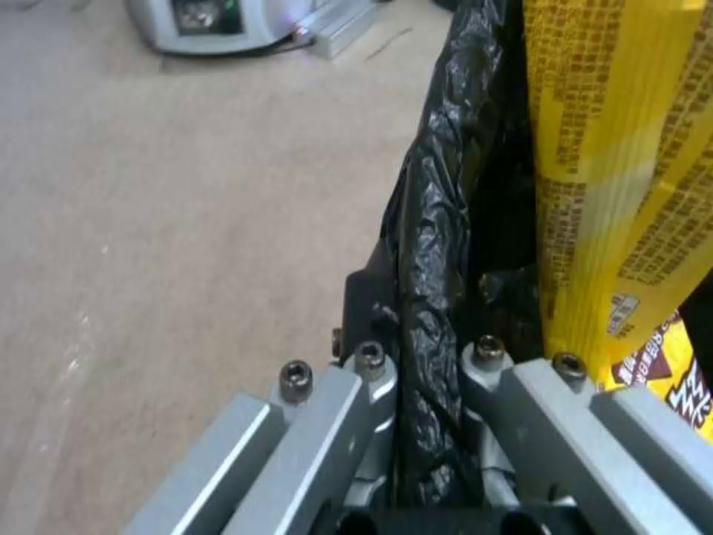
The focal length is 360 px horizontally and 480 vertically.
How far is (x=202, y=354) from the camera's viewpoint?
1.783 ft

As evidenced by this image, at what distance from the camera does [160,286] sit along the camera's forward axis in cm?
60.5

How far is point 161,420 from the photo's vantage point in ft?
1.626

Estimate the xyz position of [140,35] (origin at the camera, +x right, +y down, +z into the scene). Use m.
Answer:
(-0.627, -0.515, 1.046)

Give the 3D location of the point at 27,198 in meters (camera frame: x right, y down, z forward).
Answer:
(-0.650, -0.107, 0.710)

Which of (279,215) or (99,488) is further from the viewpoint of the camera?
(279,215)

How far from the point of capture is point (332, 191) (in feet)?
2.366

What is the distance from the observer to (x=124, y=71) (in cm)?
94.7

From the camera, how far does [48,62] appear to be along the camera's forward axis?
0.968 meters

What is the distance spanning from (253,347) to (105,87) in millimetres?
742

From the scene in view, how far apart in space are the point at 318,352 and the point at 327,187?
28.2cm

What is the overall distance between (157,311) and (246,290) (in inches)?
5.60

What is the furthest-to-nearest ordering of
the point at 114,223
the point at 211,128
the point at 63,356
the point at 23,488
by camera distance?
1. the point at 211,128
2. the point at 114,223
3. the point at 63,356
4. the point at 23,488

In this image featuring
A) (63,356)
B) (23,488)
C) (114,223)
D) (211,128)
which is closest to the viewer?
(23,488)

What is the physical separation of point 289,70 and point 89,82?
1.681 ft

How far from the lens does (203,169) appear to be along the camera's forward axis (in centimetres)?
75.2

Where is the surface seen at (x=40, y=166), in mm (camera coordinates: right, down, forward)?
(-668, -166, 759)

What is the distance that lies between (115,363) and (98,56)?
0.790 m

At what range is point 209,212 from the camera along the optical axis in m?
0.691

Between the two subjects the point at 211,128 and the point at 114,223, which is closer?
the point at 114,223

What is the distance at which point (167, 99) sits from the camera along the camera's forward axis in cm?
88.1

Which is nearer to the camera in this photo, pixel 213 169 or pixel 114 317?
pixel 114 317

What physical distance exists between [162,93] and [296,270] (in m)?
0.572
